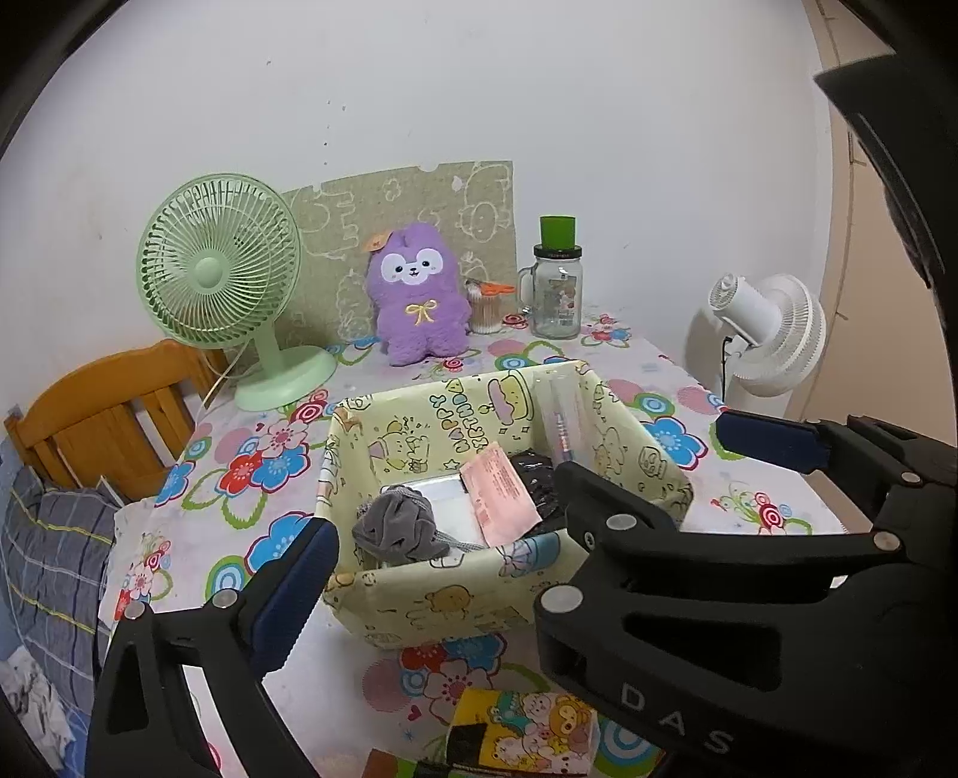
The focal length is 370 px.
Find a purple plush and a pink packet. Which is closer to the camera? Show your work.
Purple plush: pixel (414, 274), depth ≈ 48.7 cm
Pink packet: pixel (507, 514), depth ≈ 23.6 cm
Depths: 23.6 < 48.7
Answer: pink packet
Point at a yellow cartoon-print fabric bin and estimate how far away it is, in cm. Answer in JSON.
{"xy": [414, 433], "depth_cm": 27.7}
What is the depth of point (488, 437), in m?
0.295
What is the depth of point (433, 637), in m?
0.182
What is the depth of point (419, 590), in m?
0.143
